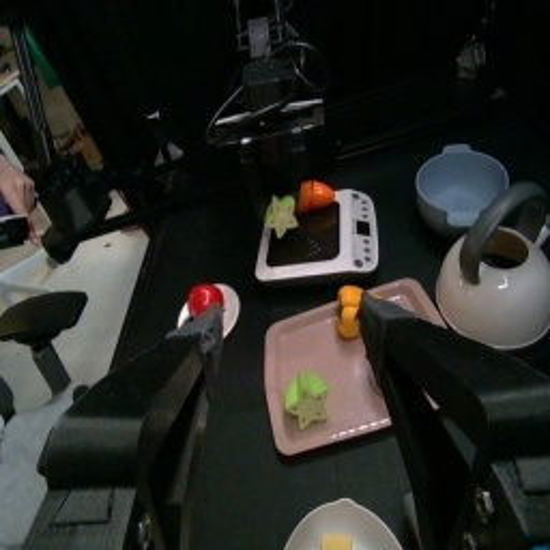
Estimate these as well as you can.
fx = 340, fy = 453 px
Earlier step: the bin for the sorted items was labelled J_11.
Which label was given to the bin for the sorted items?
The bin for the sorted items was labelled J_11.

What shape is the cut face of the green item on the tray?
Its cut face is shaped like a star.

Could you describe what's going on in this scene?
A black work surface holds a pink tray, a kettle, a blue-grey bowl, a white appliance with a dark top and some colourful food-like items. Dark gripper jaws reach in from the bottom of the view, and another piece of robotic equipment stands at the back. Part of a person's hand can be seen at the left edge.

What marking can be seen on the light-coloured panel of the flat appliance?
Small round buttons and a dark display

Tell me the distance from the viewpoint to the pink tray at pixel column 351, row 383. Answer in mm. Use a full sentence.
From the lens, the pink tray at pixel column 351, row 383 is about 403 millimeters away.

